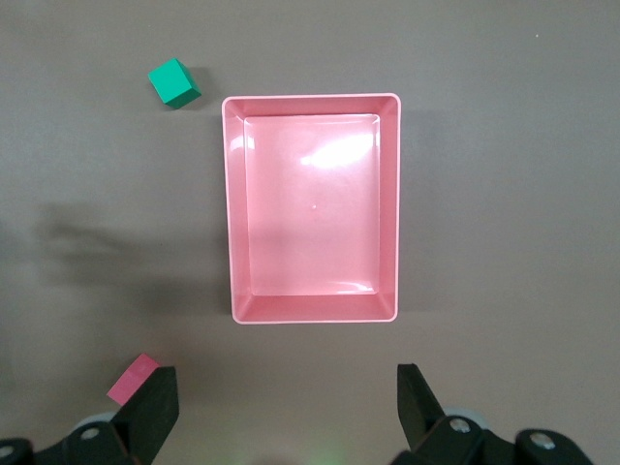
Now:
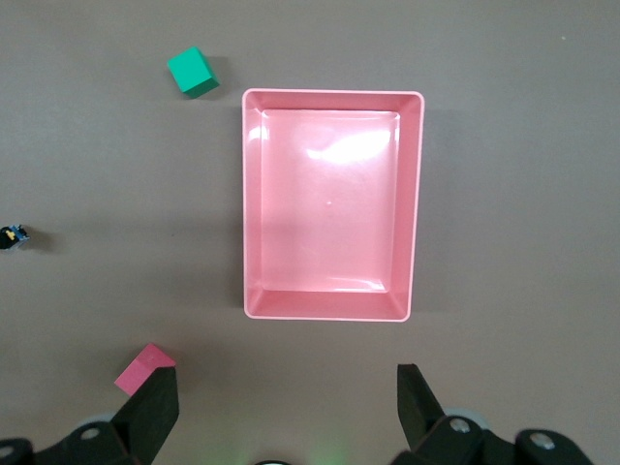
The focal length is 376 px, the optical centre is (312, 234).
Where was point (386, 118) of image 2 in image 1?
[367, 121]
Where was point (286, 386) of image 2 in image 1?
[279, 391]
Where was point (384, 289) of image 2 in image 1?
[372, 290]
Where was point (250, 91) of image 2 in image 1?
[229, 99]
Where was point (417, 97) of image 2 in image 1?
[393, 98]
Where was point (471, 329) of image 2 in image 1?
[461, 327]
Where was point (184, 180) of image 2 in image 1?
[170, 190]
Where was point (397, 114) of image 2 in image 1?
[377, 116]
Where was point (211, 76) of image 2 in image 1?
[192, 86]
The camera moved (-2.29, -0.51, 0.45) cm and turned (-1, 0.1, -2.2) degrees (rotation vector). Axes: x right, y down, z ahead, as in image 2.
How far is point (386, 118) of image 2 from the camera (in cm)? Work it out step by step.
Same point in image 1: (367, 121)
Lens distortion: small
Without the rotation = (367, 121) rotated by (1, -0.1, 2.2) degrees = (371, 116)
Shift in x = 371 - 386 = -15 px
Pixels from centre = 371 - 312 = 59 px
Depth = (focal length · move right - pixels from centre · move ahead) / shift = (376 · (-2.29) - 59 · 0.45) / (-15) = (-861.04 - 26.55) / (-15) = -887.59 / (-15) = 59.2 cm
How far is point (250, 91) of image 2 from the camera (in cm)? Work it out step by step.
Same point in image 1: (229, 99)
Lens distortion: small
Without the rotation = (229, 99) rotated by (1, -0.1, 2.2) degrees = (233, 88)
Shift in x = 233 - 250 = -17 px
Pixels from centre = 233 - 312 = -79 px
Depth = (focal length · move right - pixels from centre · move ahead) / shift = (376 · (-2.29) - (-79) · 0.45) / (-17) = (-861.04 - (-35.55)) / (-17) = -825.49 / (-17) = 48.6 cm
